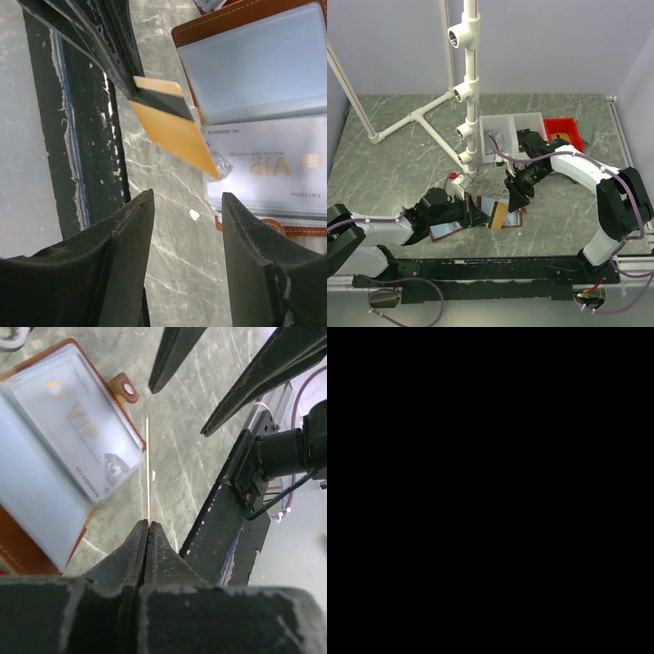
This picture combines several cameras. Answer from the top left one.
Point 132,213 vs the brown card holder seen at 258,68: is the first one farther from the camera? Format: JSON
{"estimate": false}
Point 274,160 vs point 112,18: is the first one farther from the camera? Format: JSON
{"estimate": true}
Point 28,265 vs point 181,117: is the first one farther from the camera? Format: JSON
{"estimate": false}
Point 245,21 vs point 46,168: is the first one farther from the camera? Format: JSON
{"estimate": false}
What's the straight distance from the brown card holder seen at 258,68 over to point 274,160? (in mm) A rough figure will do. Format: JSON
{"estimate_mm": 59}
